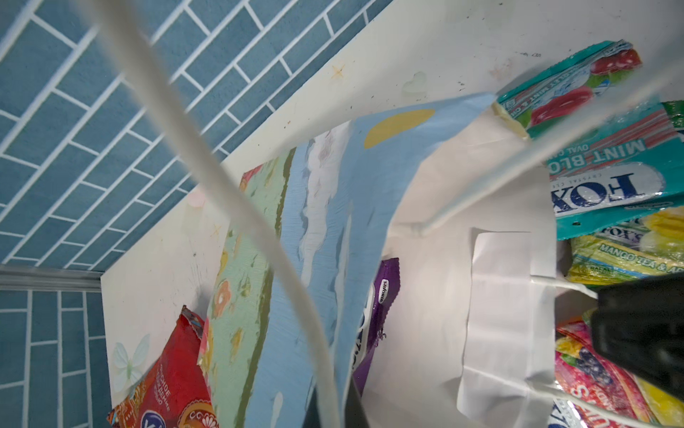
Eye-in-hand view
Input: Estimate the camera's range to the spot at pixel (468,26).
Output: 323 mm
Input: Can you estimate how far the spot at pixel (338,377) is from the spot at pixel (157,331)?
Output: 487 mm
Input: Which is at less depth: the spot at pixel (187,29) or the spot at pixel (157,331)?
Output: the spot at pixel (187,29)
